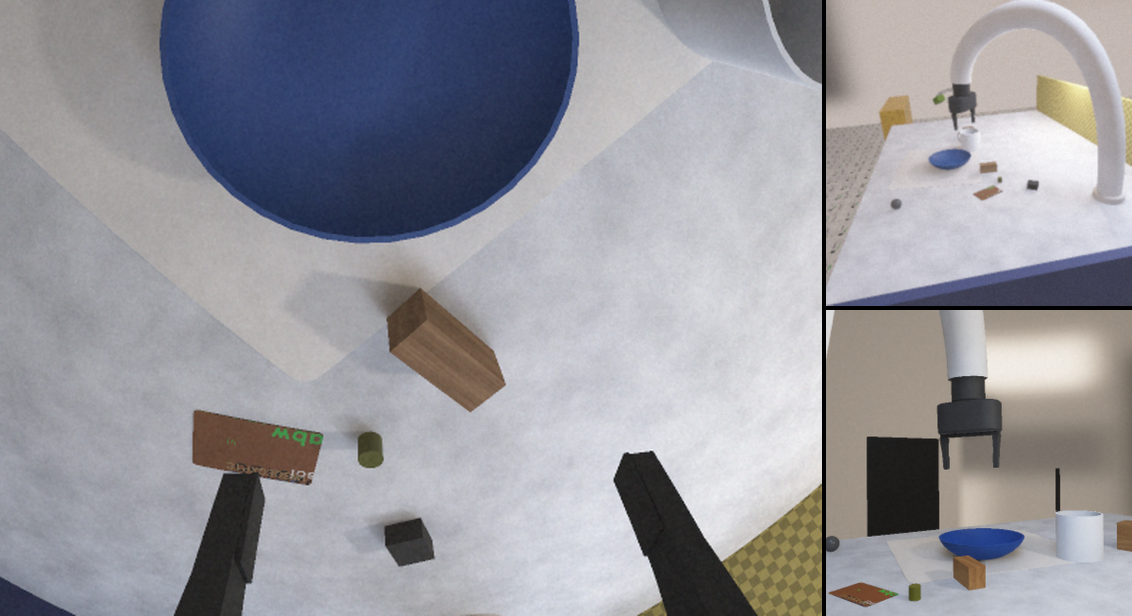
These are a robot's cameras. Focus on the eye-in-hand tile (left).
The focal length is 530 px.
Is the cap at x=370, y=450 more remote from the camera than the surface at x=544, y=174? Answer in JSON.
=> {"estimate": true}
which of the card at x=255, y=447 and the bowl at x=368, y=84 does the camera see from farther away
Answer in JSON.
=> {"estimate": "card"}
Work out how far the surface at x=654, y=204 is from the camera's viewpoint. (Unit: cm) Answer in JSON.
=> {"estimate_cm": 27.3}
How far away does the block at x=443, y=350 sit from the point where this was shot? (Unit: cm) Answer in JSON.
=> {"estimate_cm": 26.9}
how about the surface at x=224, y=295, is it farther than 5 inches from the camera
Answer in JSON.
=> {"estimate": true}
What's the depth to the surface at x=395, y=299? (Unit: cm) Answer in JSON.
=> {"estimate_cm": 28.8}
